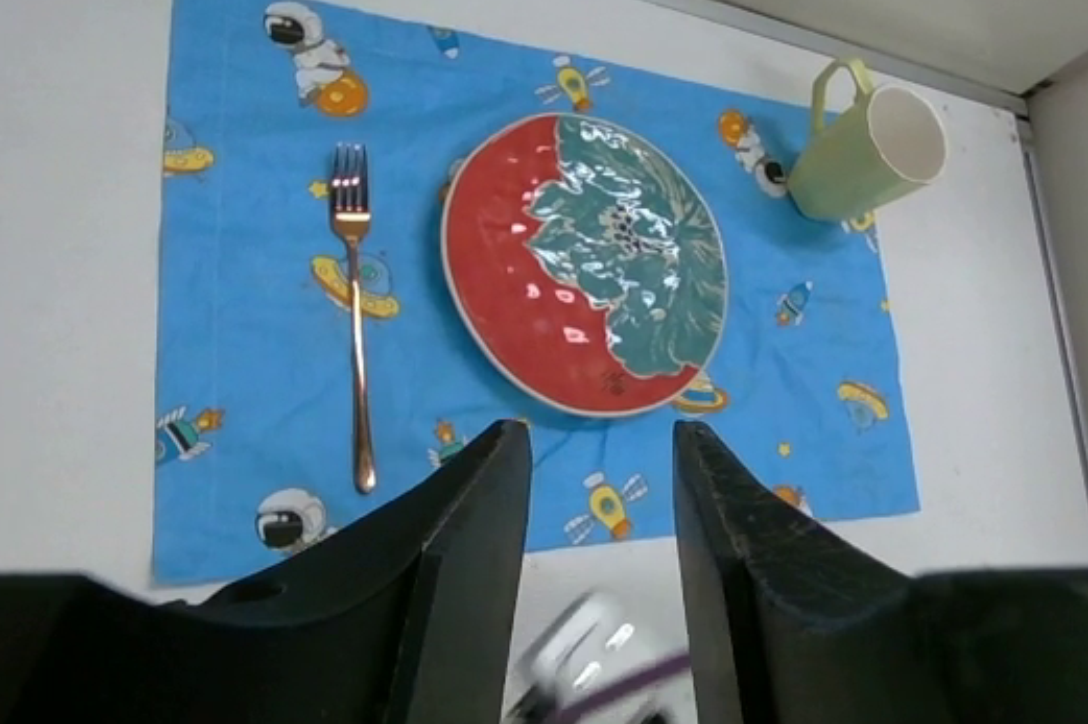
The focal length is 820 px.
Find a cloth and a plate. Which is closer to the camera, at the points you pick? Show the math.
Cloth: at (800, 380), depth ~ 64.6 cm
Plate: at (583, 251), depth ~ 57.0 cm
Depths: 57.0 < 64.6
Closer to the camera: plate
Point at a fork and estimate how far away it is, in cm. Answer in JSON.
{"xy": [351, 199], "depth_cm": 50.5}
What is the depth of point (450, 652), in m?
0.090
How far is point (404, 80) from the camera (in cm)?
54.5
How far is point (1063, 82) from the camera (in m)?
0.906
